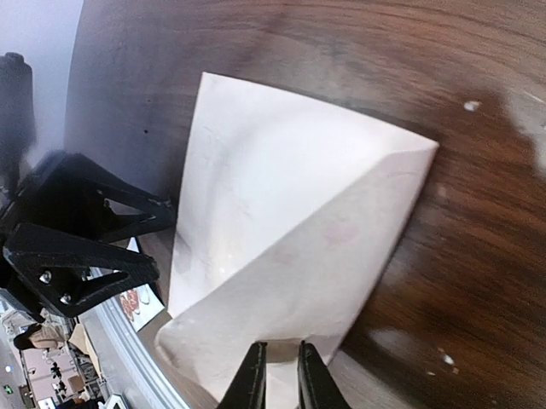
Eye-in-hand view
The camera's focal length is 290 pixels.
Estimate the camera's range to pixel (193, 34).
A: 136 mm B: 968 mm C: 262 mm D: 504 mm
A: 136 mm
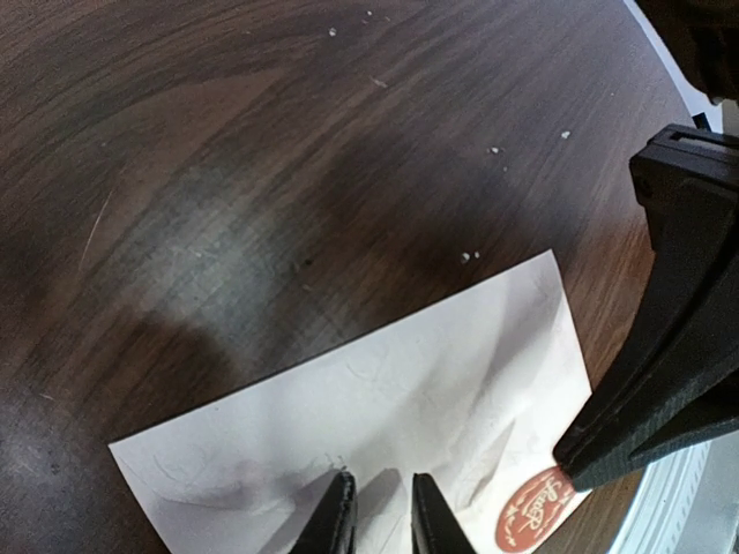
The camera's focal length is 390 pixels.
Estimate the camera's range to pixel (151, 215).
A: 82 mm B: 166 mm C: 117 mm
A: 82 mm
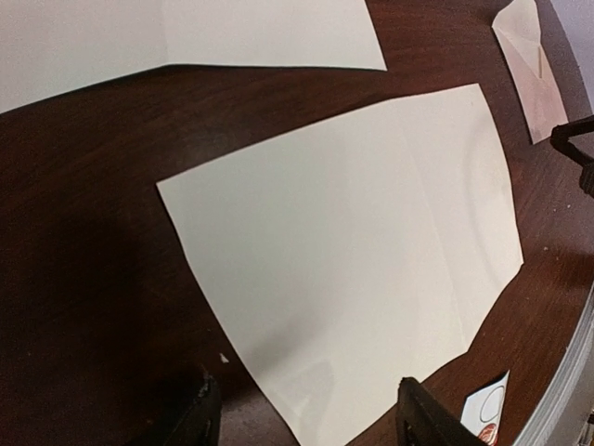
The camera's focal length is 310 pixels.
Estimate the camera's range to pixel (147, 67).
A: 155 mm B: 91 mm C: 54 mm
B: 91 mm
